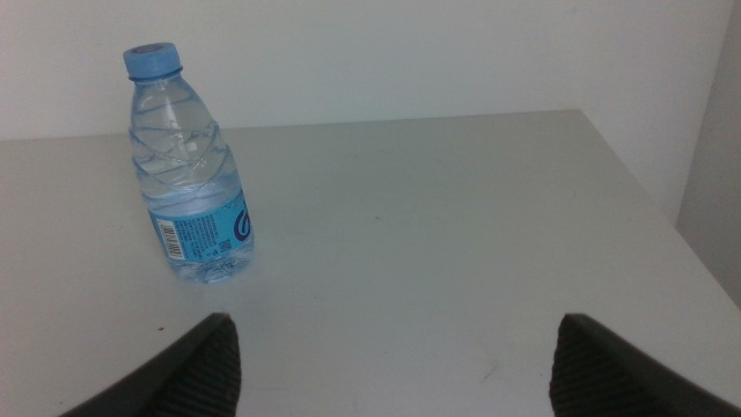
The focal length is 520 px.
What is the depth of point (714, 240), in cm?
64.5
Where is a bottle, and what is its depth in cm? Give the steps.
Location: (183, 160)
Edge pixels: (149, 45), (218, 281)
Size in pixels = sqrt((218 - 149)**2 + (281 - 45)**2) = 246 px
Real size ~ 16.7 cm
Depth = focal length * real size / size in pixels = 520 * 16.7 / 246 = 35.3 cm
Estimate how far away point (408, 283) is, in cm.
36.9
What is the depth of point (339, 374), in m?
0.301
